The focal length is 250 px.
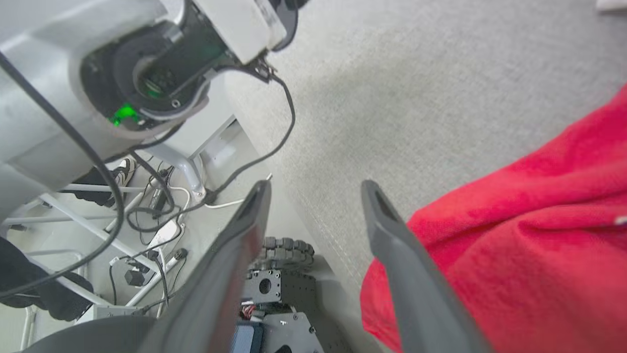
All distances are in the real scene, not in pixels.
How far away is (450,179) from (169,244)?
118.1cm

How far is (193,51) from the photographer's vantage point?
11.8cm

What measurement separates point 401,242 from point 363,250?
114 millimetres

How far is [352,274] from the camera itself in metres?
0.185

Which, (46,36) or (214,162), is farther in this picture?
(214,162)

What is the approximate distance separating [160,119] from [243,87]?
25.9 centimetres

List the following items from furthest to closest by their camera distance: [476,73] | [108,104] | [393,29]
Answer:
[393,29] > [476,73] > [108,104]

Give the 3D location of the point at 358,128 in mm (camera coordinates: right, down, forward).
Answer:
(41, -43, 222)

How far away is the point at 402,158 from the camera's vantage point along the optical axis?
188 mm

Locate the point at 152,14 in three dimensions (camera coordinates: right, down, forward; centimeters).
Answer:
(-7.7, -7.8, 11.4)

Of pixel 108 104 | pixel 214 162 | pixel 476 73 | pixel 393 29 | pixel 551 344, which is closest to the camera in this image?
pixel 551 344

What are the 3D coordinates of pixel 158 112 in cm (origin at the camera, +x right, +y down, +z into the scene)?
(-8.1, -3.4, 12.6)

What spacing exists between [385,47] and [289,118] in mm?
125

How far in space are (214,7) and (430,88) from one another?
16.5 centimetres

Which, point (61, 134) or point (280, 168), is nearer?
point (61, 134)

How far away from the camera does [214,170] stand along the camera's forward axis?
1105 millimetres

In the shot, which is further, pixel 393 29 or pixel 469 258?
pixel 393 29

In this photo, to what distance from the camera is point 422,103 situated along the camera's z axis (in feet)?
0.635

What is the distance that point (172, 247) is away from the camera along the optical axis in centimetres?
103.5

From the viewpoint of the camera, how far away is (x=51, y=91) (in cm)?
9.9

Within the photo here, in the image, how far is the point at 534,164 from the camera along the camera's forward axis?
13.1cm

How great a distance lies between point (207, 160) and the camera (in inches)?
45.64
